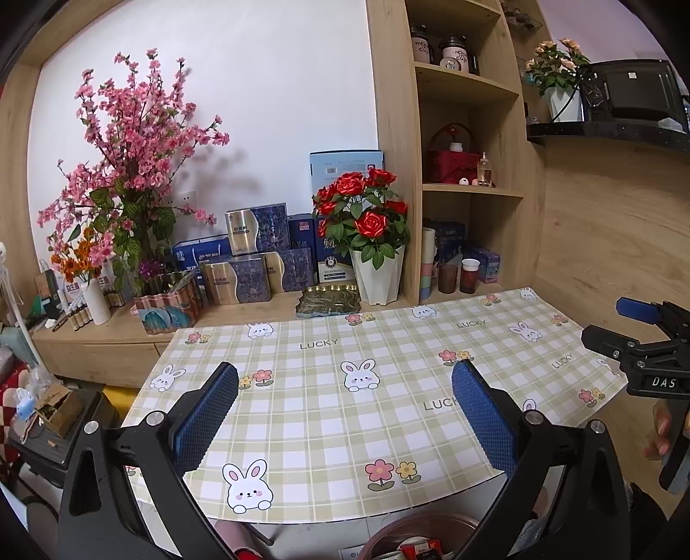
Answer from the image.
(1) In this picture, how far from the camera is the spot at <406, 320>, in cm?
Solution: 71.0 centimetres
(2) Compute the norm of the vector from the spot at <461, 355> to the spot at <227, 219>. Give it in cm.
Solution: 81.1 centimetres
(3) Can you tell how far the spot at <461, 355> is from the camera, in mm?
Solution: 553 millimetres
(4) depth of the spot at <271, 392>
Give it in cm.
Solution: 48.5 centimetres
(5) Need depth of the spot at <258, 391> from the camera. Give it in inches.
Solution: 19.2 inches
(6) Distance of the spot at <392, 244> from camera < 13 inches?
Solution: nope
